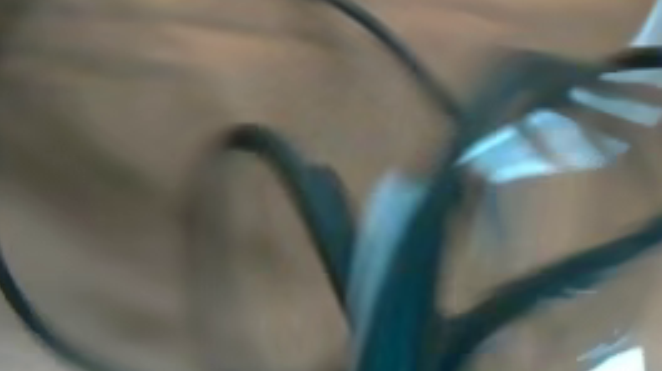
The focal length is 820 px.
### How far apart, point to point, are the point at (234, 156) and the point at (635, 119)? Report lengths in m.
about 0.219 meters

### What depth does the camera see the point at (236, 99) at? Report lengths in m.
about 0.318 meters

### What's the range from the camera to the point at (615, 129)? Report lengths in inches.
about 15.9 inches

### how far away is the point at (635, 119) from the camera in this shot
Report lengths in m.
about 0.412 meters

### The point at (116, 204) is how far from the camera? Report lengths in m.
about 0.291 meters

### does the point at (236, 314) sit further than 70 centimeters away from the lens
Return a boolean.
false

